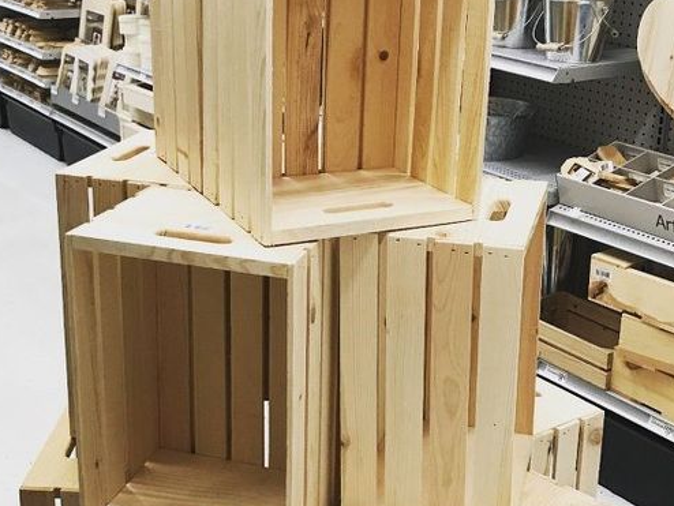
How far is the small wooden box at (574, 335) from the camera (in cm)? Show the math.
Edge pixels: (585, 299), (570, 374)
True size ≈ 24.1 cm
Size in pixels = sqrt((585 - 570)^2 + (374 - 299)^2) = 76 px
Focal length ≈ 1060 px
Depth = focal length * true size / size in pixels = 1060 * 24.1 / 76 = 336.1 cm
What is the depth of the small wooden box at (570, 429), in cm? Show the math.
Edge pixels: (537, 378), (595, 494)
True size ≈ 28.4 cm
Size in pixels = sqrt((595 - 537)^2 + (494 - 378)^2) = 130 px
Depth = focal length * true size / size in pixels = 1060 * 28.4 / 130 = 231.6 cm
